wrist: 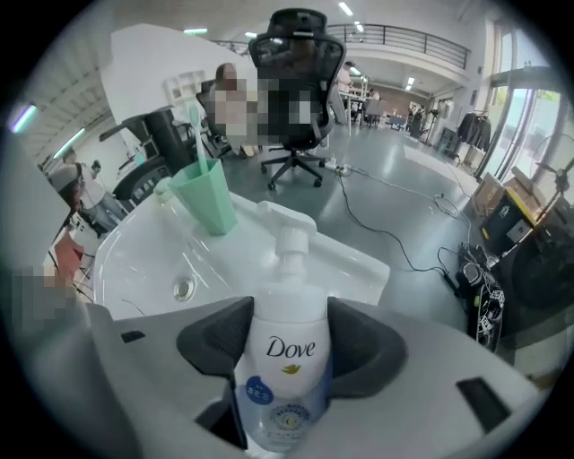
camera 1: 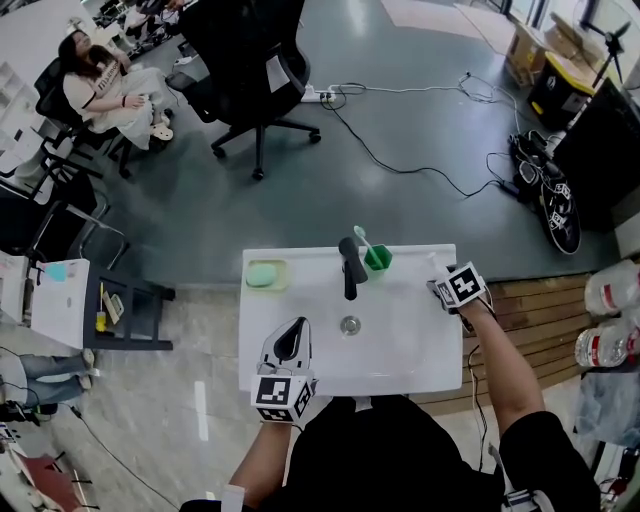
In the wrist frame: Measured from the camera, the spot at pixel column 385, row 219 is 871 mm away.
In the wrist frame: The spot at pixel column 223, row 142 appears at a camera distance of 2401 mm.
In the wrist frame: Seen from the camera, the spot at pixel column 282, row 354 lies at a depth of 67 mm.
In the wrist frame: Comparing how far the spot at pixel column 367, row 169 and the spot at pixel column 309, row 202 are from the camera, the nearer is the spot at pixel column 309, row 202.
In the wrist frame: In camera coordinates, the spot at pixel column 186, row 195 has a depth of 141 mm.
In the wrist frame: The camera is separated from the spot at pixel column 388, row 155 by 1658 mm.
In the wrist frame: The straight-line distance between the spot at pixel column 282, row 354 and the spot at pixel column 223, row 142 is 3368 mm.
